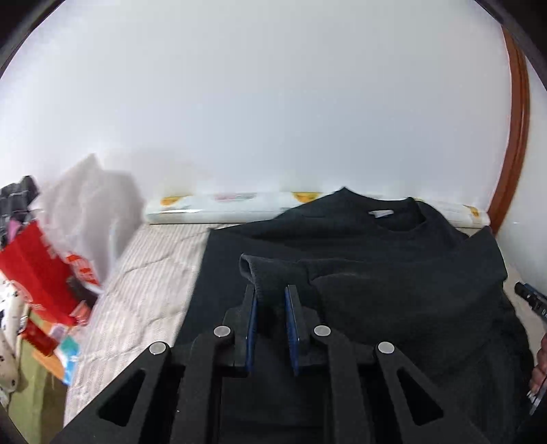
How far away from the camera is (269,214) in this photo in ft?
1.161

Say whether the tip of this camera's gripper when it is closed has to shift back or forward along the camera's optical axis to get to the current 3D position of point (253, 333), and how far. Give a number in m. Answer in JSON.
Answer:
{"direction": "back", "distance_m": 0.052}

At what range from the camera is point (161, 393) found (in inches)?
1.90

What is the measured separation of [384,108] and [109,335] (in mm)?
550

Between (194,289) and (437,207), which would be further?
(437,207)

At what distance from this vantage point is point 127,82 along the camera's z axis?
0.771 feet

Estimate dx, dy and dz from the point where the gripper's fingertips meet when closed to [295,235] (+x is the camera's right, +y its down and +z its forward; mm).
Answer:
(36, -36, 176)

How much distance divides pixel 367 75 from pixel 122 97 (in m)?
0.436

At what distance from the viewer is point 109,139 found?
297 mm

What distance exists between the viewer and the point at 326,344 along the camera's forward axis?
0.069 m

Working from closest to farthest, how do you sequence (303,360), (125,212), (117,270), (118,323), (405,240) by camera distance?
(303,360)
(118,323)
(117,270)
(405,240)
(125,212)

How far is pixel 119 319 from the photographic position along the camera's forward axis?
209mm

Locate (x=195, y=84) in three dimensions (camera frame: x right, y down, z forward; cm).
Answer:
(-12.2, -24.7, 26.2)

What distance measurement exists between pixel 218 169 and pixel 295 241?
0.617 ft

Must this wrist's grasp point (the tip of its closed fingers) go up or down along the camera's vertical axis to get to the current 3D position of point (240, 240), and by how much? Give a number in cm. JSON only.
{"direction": "up", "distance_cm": 2.9}

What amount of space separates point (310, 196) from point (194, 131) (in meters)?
0.233

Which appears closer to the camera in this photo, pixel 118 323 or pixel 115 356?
pixel 115 356

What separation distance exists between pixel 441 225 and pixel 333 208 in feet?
0.736

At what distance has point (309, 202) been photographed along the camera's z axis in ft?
1.121

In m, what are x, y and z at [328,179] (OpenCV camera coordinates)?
(0.107, -0.105, 0.370)

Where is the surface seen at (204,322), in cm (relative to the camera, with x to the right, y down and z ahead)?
(-7.2, 9.3, 20.7)

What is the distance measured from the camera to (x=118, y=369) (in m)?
0.157

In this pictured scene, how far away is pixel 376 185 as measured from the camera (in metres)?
0.374

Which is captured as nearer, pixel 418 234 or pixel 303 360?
pixel 303 360

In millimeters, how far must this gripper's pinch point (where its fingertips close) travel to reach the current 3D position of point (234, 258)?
147

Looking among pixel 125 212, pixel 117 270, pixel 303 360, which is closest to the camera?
pixel 303 360

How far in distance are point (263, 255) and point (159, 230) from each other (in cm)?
21.3
